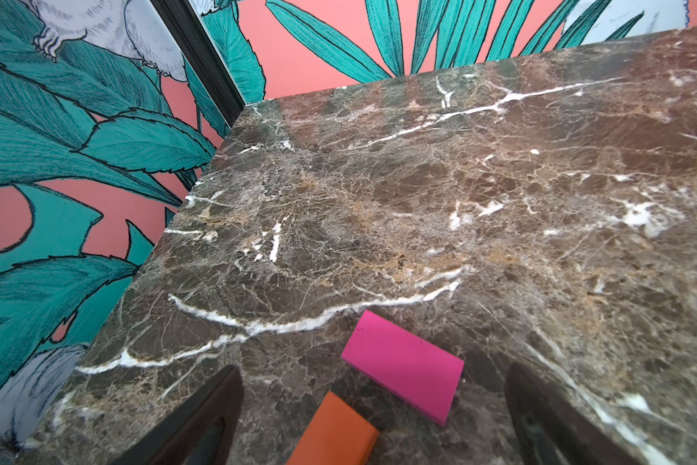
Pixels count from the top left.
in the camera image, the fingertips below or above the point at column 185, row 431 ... above
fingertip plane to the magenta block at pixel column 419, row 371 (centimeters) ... 2.8
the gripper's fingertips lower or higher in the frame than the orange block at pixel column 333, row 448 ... higher
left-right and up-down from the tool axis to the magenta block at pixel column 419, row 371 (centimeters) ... right 2.5, down 3.6
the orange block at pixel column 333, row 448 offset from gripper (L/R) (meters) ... left 0.017
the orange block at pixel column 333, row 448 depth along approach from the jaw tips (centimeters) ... 0.6
